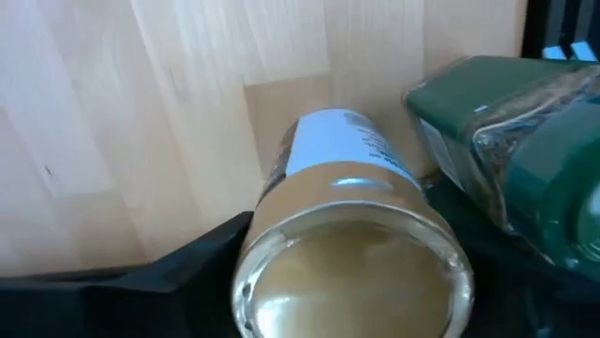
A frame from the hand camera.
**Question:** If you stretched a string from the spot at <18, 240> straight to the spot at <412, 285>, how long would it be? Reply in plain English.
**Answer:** I'd say 10.2 inches.

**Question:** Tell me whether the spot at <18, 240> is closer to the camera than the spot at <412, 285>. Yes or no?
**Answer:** No.

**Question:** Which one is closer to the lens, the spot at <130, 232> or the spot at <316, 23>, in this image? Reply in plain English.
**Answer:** The spot at <316, 23>, I think.

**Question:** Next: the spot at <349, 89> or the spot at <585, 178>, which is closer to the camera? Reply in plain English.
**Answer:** That would be the spot at <585, 178>.

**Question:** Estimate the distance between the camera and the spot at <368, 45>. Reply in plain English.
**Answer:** The camera is 5.9 inches from the spot at <368, 45>.

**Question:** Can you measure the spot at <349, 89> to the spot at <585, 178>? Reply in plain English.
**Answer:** ~4.3 inches

